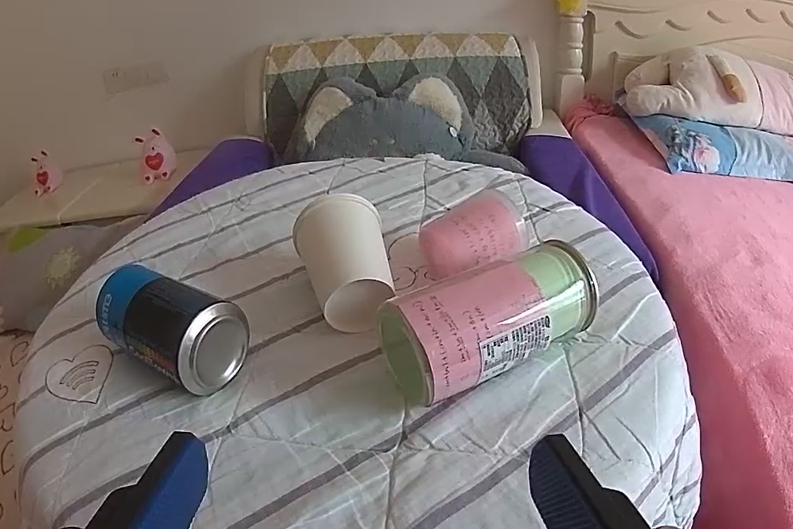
> A person facing the same way as the camera: which side of the pink cup seen at (x=487, y=229) is the white paper cup seen at (x=337, y=236) on for them, right or left?
left
> To increase the gap between the grey plush bear and the pink cup seen at (x=487, y=229) by moving only the grey plush bear, do I sweep it left or right in the image?
left
